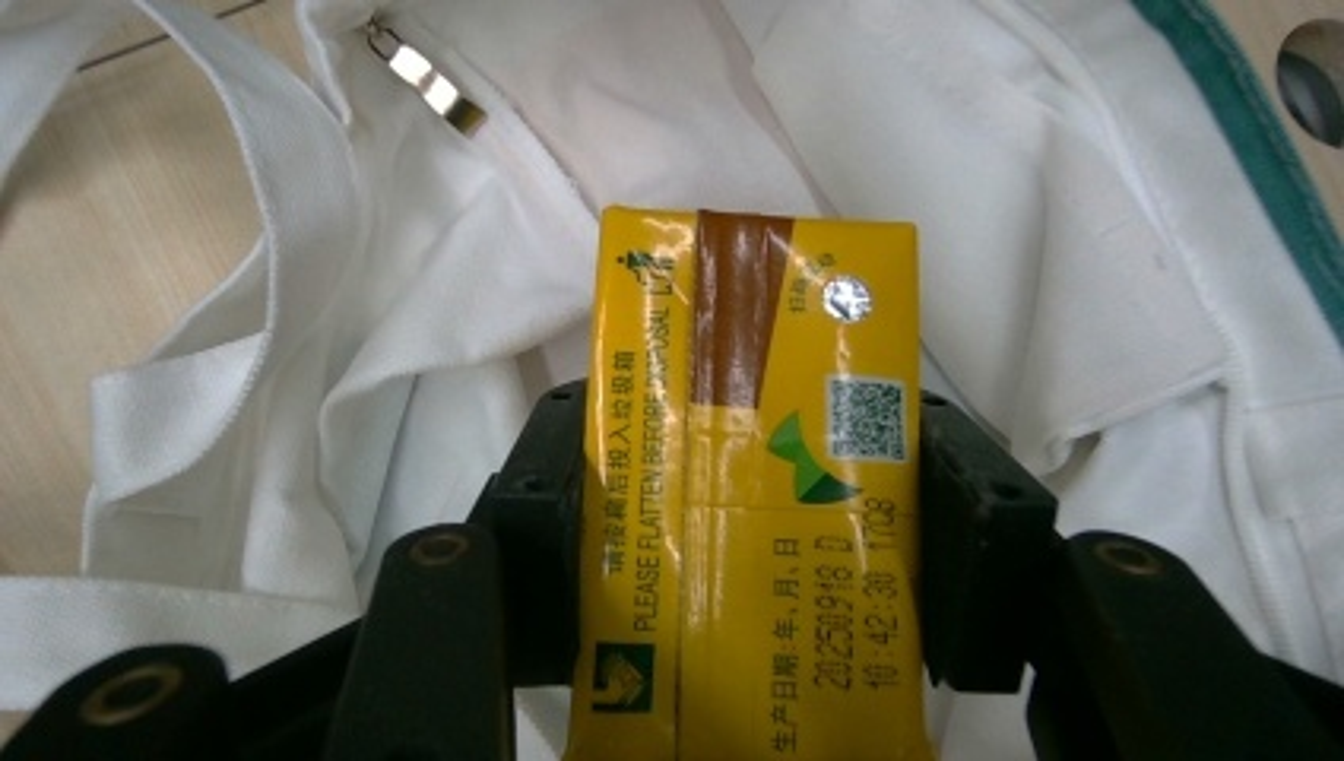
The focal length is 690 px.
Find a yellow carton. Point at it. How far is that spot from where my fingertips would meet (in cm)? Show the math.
Where the fingertips would meet: pixel (725, 433), depth ≈ 11.2 cm
Yellow carton: pixel (749, 562), depth ≈ 7.7 cm
Forward = object depth − fingertip depth = 7.7 − 11.2 = -3.5 cm
Right of the fingertips ≈ 0.0 cm
Down from the fingertips ≈ 1.2 cm
Distance = √(forward² + right² + down²) = √((-3.5)² + 0.0² + 1.2²) = 3.7 cm
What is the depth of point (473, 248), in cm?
16.9
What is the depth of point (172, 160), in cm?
18.8
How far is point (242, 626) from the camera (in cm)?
14.3
